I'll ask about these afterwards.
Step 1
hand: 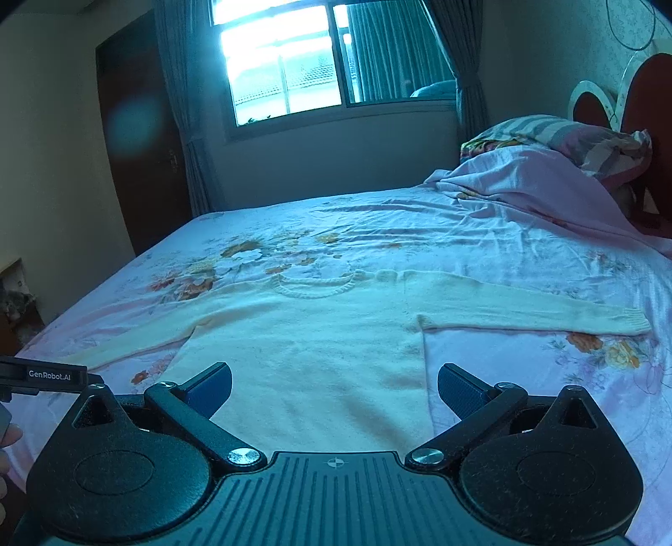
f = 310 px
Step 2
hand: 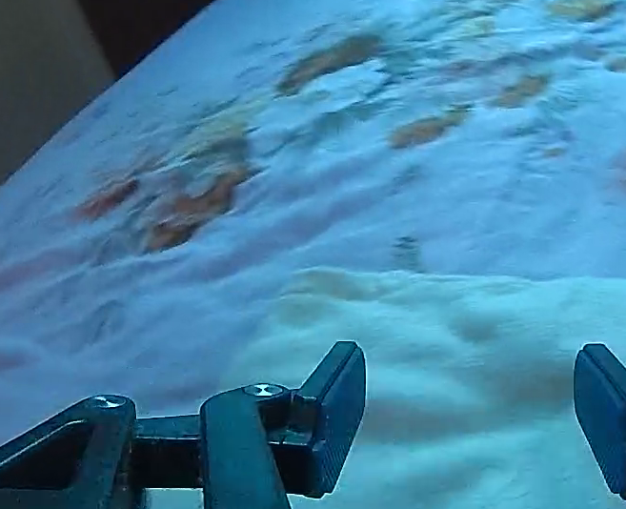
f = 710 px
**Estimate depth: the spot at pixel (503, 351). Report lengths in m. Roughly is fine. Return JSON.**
{"result_m": 0.3}

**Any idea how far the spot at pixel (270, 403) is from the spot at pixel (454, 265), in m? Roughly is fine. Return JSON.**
{"result_m": 0.3}

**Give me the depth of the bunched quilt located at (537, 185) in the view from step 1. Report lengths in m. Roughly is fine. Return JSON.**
{"result_m": 0.7}

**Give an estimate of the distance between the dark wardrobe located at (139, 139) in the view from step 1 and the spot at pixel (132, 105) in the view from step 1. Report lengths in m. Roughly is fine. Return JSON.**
{"result_m": 0.3}

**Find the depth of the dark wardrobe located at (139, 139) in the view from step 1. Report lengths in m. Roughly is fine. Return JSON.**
{"result_m": 2.0}

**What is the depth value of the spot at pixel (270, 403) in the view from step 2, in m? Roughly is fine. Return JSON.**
{"result_m": 0.1}

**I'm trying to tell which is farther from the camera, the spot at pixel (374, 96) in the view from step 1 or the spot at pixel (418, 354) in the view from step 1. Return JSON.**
{"result": "spot at pixel (374, 96) in the view from step 1"}

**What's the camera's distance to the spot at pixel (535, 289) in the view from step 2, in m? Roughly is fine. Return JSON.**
{"result_m": 0.3}

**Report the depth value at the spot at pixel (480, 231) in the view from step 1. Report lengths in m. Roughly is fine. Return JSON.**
{"result_m": 0.7}

